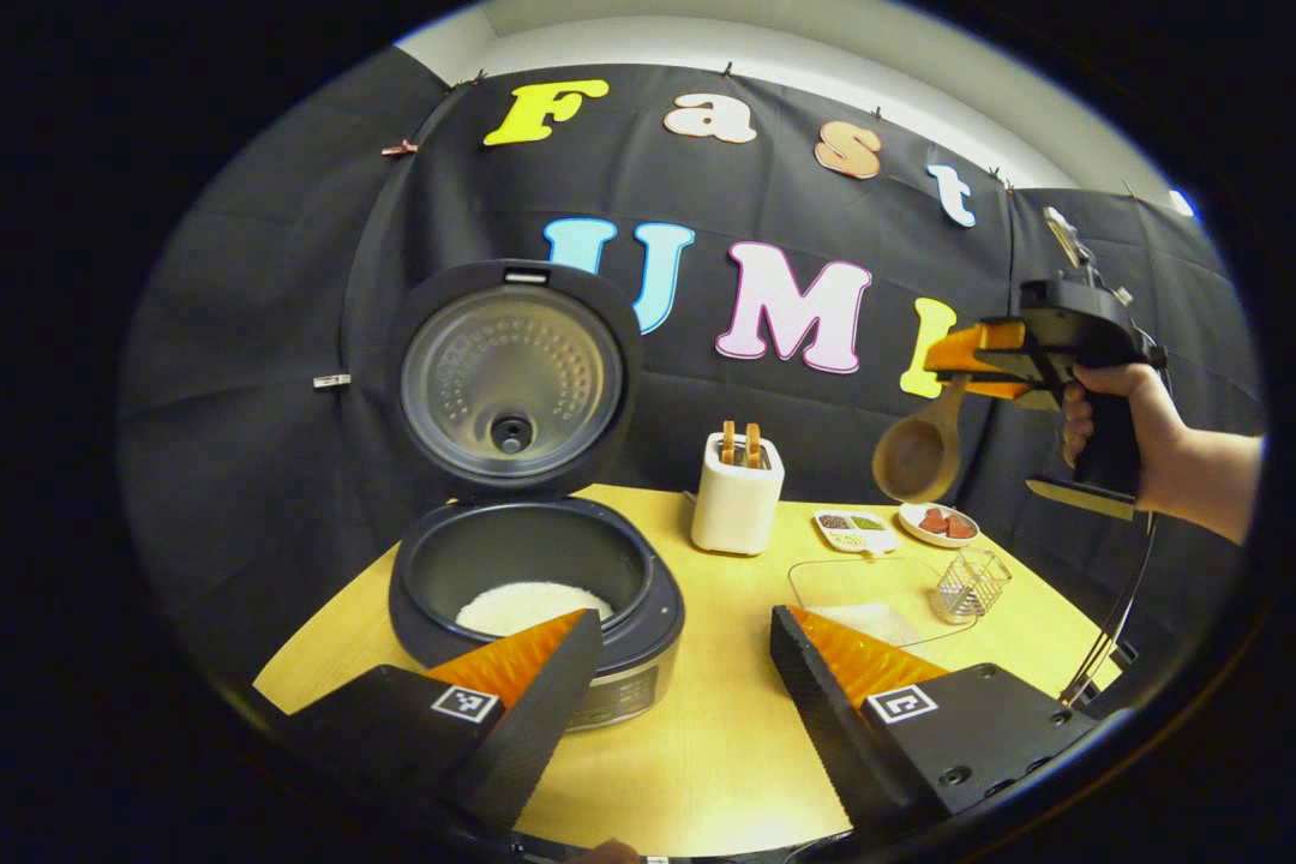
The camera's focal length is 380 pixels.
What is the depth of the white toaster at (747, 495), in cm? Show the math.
True size ~ 12.1 cm
Edges: (698, 488), (777, 500)
Size in the image = sqrt((777 - 698)**2 + (500 - 488)**2) = 80 px
Depth = focal length * true size / size in the image = 380 * 12.1 / 80 = 57.5 cm
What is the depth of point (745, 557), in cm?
58.1
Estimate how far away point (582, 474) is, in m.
0.384
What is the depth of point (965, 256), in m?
0.741
